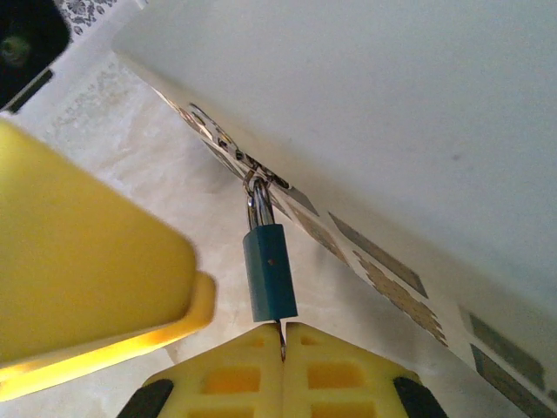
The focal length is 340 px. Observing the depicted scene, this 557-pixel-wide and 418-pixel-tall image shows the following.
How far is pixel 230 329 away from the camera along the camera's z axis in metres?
0.137

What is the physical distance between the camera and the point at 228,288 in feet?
0.490

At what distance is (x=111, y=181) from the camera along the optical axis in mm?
270

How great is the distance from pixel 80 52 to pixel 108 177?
47.9 centimetres

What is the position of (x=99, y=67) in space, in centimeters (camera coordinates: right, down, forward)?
(-28.1, -22.8, 53.3)

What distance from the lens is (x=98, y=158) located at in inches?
12.31

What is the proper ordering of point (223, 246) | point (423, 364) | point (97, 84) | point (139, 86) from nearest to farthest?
point (423, 364) < point (223, 246) < point (139, 86) < point (97, 84)

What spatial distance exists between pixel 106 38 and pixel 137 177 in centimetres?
53.8

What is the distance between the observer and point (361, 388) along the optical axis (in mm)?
60

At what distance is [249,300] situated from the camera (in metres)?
0.141

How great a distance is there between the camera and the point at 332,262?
133 mm

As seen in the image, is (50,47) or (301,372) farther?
(50,47)

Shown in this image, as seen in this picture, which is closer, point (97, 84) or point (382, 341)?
point (382, 341)

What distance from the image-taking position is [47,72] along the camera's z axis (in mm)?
125

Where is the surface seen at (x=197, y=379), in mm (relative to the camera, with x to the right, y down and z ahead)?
(-15, 31, 64)

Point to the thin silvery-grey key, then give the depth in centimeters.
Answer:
[280, 335], 8.3 centimeters

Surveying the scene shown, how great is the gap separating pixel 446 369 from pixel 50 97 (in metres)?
0.711

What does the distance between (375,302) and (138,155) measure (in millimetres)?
228
